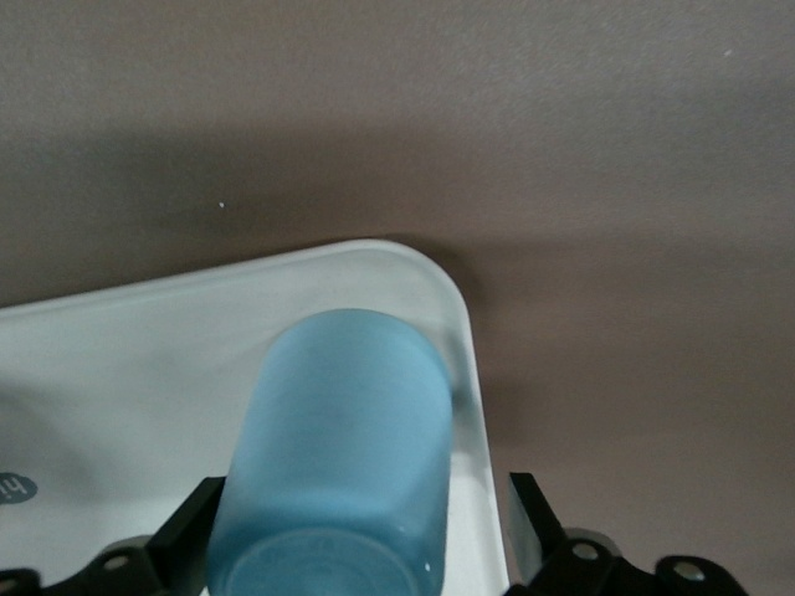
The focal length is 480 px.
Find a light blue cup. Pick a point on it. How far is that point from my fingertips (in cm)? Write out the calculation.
Where the fingertips would meet: pixel (371, 485), depth ≈ 16.4 cm
Light blue cup: pixel (332, 509), depth ≈ 10.5 cm
Forward = object depth − fingertip depth = 10.5 − 16.4 = -5.9 cm
Right of the fingertips ≈ -0.5 cm
Down from the fingertips ≈ -1.7 cm
Distance = √(forward² + right² + down²) = √((-5.9)² + (-0.5)² + (-1.7)²) = 6.2 cm
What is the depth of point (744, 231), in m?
0.169
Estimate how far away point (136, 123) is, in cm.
15.2
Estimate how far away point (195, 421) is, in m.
0.190
